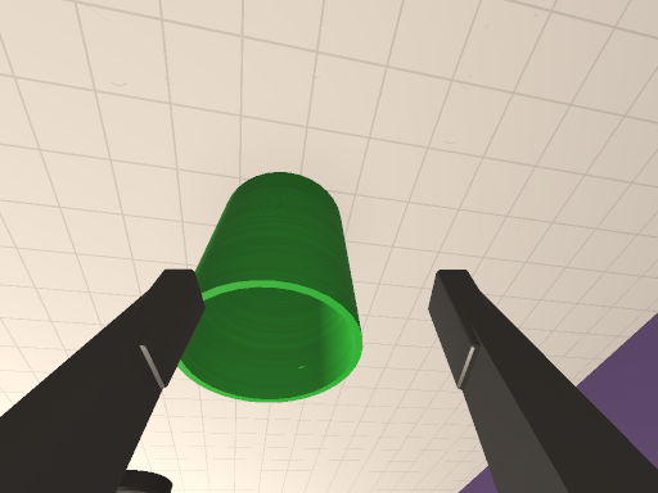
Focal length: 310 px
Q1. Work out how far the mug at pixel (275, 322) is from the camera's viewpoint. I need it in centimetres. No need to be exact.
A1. 18 centimetres.

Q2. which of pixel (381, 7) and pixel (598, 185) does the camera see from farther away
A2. Pixel (598, 185), by depth.

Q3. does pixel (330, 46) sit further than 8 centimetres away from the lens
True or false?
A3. True

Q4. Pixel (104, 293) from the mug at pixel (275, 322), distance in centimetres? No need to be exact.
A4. Close to 14 centimetres.

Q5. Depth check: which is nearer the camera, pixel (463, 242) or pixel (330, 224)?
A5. Pixel (330, 224), it seems.

